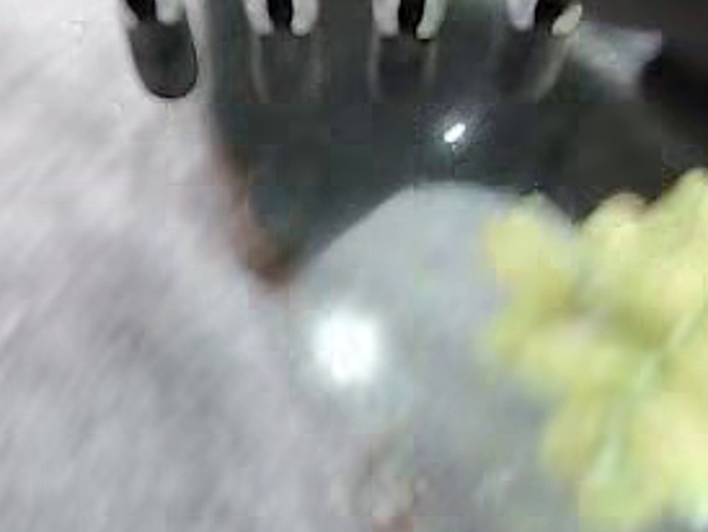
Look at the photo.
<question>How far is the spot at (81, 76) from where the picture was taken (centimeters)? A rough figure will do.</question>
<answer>69 cm.</answer>
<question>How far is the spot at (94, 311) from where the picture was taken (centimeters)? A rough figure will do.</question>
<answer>61 cm.</answer>
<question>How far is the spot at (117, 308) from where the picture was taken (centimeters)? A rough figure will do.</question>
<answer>62 cm.</answer>
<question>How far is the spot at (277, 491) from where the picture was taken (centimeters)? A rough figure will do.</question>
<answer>58 cm.</answer>
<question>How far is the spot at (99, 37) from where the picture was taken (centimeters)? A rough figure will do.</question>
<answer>71 cm.</answer>
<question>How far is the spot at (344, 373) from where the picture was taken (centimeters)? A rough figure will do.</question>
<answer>63 cm.</answer>
